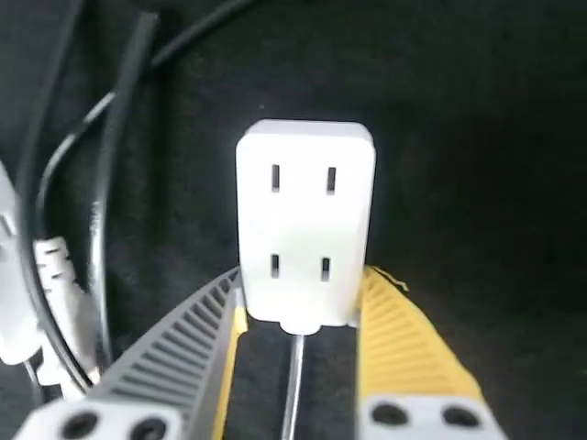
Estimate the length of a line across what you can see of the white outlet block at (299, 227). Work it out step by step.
Real size: about 2.9 cm
Edge pixels: (238, 227), (367, 227)
Apparent size = 367 - 238 = 129 px
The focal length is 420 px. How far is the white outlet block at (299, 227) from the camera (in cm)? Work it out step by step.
Distance from the camera = focal length * real size / apparent size = 420 * 2.9 / 129 = 9.4 cm
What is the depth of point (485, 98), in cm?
9.6
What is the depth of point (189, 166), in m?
0.107
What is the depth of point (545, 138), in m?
0.098
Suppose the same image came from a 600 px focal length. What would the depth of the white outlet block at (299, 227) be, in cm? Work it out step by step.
Distance from the camera = focal length * real size / apparent size = 600 * 2.9 / 129 = 13.5 cm
